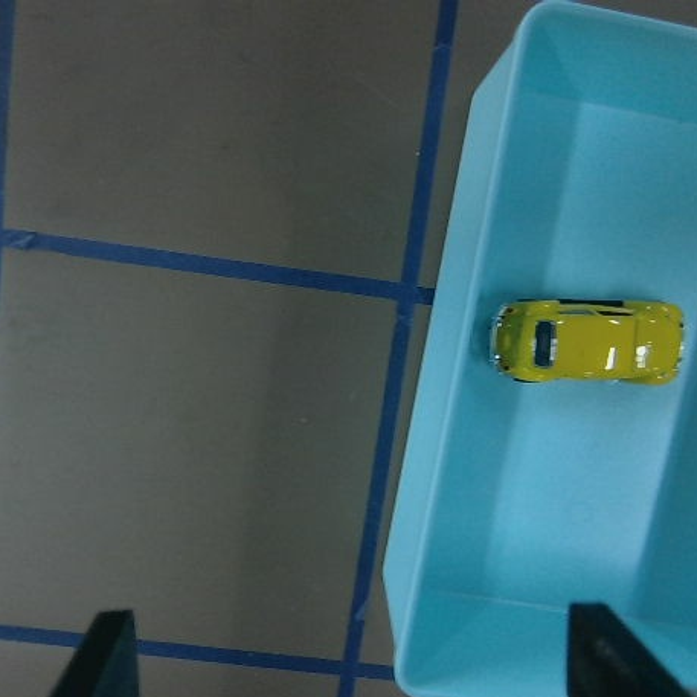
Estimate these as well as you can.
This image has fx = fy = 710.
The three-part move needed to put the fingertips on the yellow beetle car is 0.123m to the right, 0.052m up and 0.230m forward.
